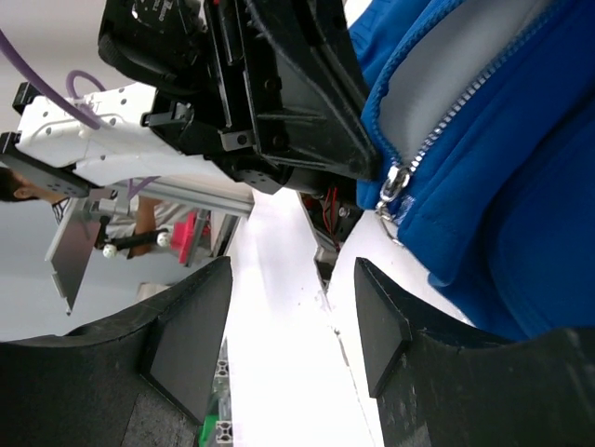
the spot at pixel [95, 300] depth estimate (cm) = 238.3
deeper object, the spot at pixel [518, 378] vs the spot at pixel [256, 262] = spot at pixel [256, 262]
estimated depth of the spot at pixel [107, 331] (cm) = 7.4
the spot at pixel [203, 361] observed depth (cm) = 11.0
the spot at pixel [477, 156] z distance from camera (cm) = 13.3
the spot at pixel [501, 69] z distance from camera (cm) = 12.4
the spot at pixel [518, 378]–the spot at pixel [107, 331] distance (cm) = 7.3
